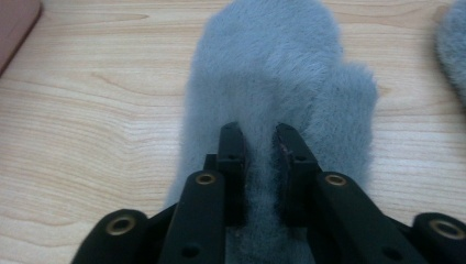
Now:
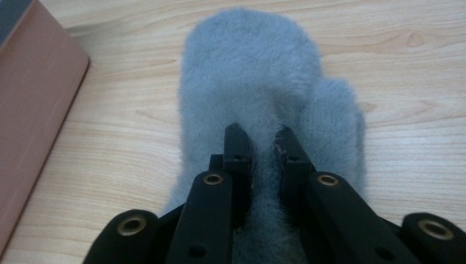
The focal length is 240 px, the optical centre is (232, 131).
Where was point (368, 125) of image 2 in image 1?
[378, 113]
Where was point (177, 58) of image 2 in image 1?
[151, 14]
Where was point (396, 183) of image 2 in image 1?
[408, 188]
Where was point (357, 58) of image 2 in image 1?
[370, 31]
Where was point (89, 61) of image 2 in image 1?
[41, 8]
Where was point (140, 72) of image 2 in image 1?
[103, 26]
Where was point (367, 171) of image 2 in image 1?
[373, 170]
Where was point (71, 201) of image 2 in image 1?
out of view
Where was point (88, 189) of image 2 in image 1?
[15, 166]
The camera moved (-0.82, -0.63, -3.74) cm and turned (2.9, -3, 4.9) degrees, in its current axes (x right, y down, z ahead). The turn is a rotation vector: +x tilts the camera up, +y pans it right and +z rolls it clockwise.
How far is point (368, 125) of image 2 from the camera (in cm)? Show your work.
Match in image 1: (378, 113)
Lens distortion: small
Without the rotation = (378, 113) rotated by (-2.9, 3, -4.9) degrees = (394, 111)
Shift in x = 394 - 368 = 26 px
Pixels from centre = 394 - 232 = 162 px
Depth = (focal length × move right - pixels from centre × move ahead) / shift = (240 × (-0.82) - 162 × (-3.74)) / 26 = (-196.8 - (-605.88)) / 26 = 409.08 / 26 = 15.7 cm
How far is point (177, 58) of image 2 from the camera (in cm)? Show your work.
Match in image 1: (151, 14)
Lens distortion: small
Without the rotation = (151, 14) rotated by (-2.9, 3, -4.9) degrees = (158, 37)
Shift in y = 37 - 58 = -21 px
Pixels from centre = 37 - 131 = -94 px
Depth = (focal length × move down - pixels from centre × move ahead) / shift = (240 × (-0.63) - (-94) × (-3.74)) / (-21) = (-151.2 - 351.56) / (-21) = -502.76 / (-21) = 23.9 cm
